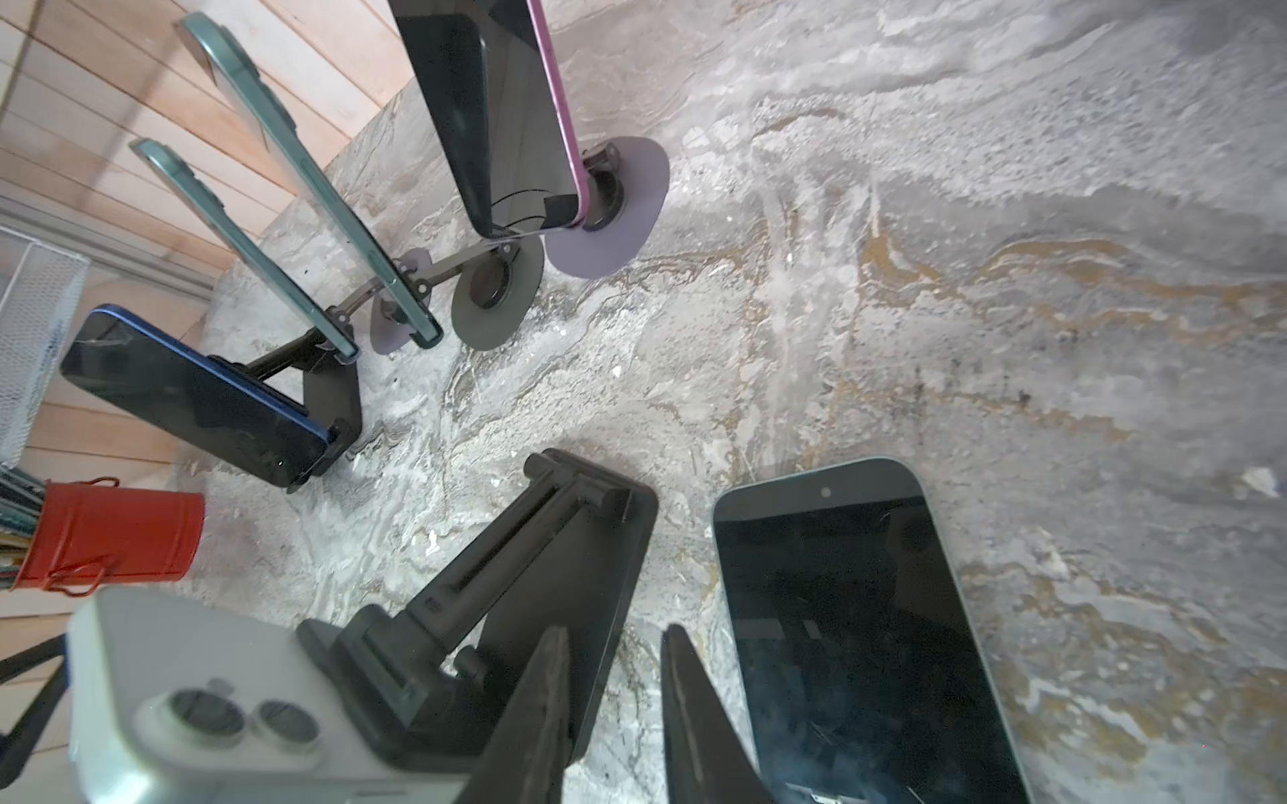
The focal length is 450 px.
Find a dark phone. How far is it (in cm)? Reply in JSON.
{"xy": [857, 627], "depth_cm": 14.1}
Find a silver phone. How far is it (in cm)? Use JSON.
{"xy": [210, 695], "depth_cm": 10.4}
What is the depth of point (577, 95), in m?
0.300
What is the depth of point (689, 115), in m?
0.242
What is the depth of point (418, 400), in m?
0.319
